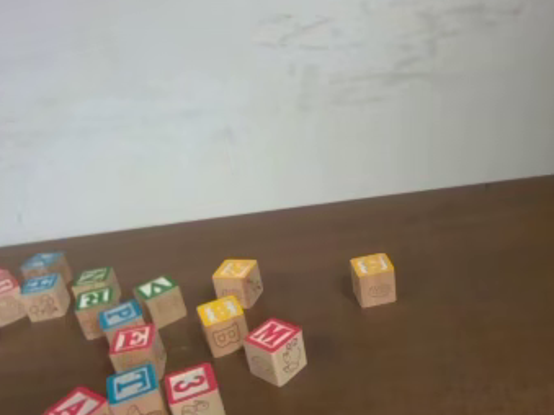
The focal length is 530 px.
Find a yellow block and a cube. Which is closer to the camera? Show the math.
Yellow block: pixel (218, 311), depth ≈ 40.0 cm
Cube: pixel (138, 406), depth ≈ 32.8 cm
Depths: 32.8 < 40.0
Closer to the camera: cube
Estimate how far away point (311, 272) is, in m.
0.497
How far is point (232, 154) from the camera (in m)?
0.597
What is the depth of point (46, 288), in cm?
47.0
